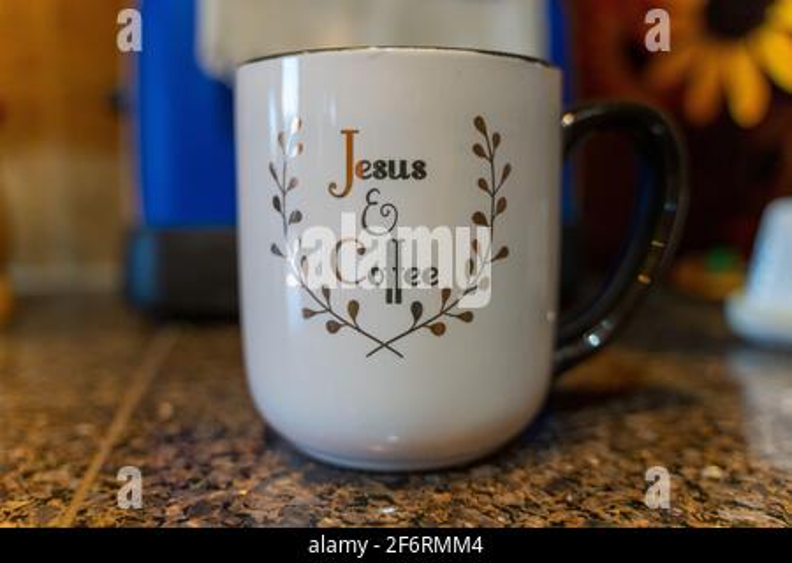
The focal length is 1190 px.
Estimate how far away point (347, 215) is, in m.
0.303
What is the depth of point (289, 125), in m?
0.308
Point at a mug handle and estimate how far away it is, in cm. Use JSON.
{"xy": [646, 229], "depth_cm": 35.4}
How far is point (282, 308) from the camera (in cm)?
31.7
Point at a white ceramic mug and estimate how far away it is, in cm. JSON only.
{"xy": [398, 312], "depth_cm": 30.5}
